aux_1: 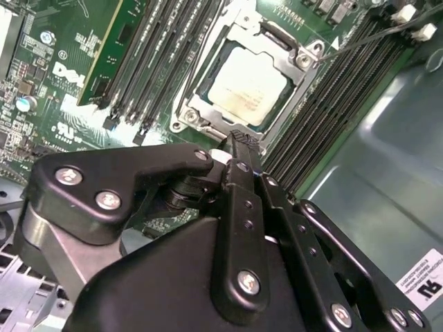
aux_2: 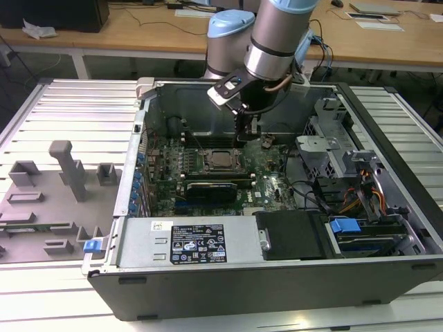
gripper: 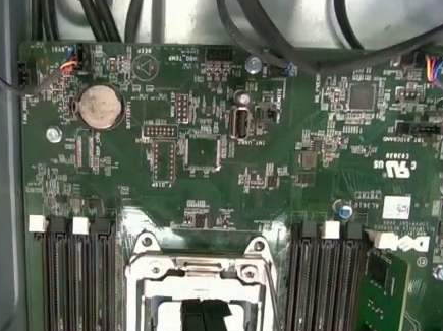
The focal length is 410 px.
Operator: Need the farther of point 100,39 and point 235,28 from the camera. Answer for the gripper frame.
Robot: Point 100,39.
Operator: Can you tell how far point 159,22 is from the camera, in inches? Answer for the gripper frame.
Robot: 7.8 inches.
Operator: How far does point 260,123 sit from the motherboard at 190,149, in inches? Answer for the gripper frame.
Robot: 1.4 inches.
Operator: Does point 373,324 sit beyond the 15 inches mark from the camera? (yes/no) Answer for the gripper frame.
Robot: No.
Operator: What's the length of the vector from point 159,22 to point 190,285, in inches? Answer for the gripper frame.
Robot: 5.2 inches.
